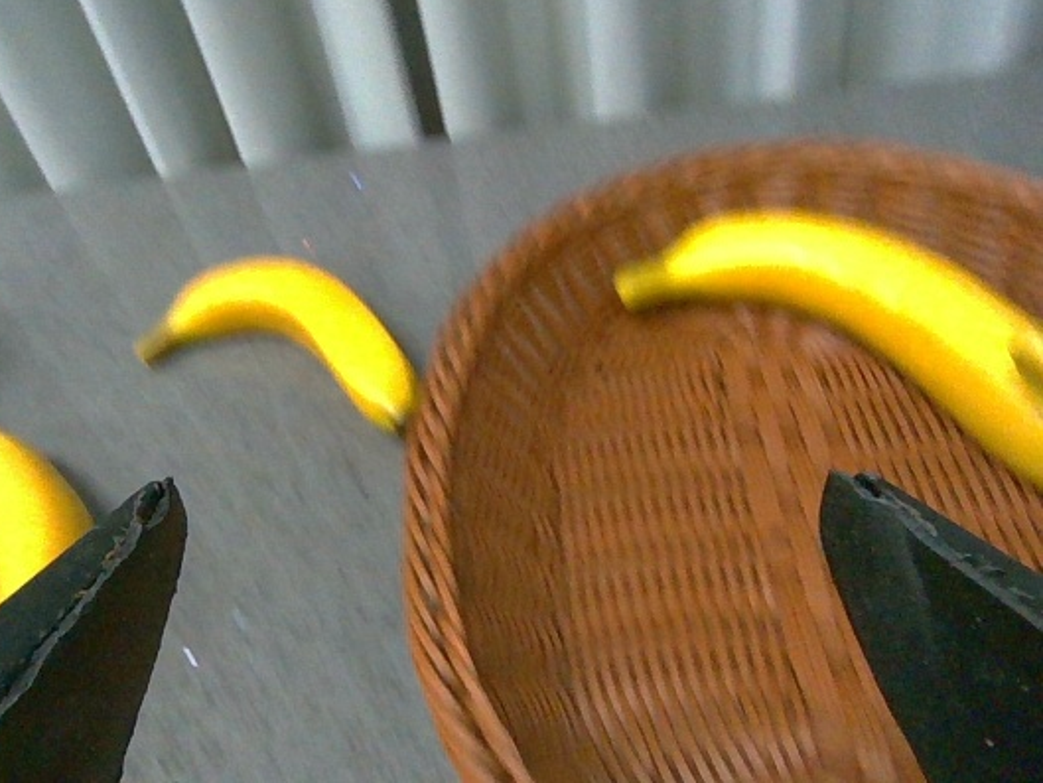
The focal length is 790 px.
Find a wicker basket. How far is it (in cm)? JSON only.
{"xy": [624, 606], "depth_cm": 25.8}
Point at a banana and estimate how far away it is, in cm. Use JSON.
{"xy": [275, 294], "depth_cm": 41.3}
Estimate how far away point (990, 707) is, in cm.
7.4
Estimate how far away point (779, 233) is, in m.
0.329
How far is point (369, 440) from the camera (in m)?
0.364
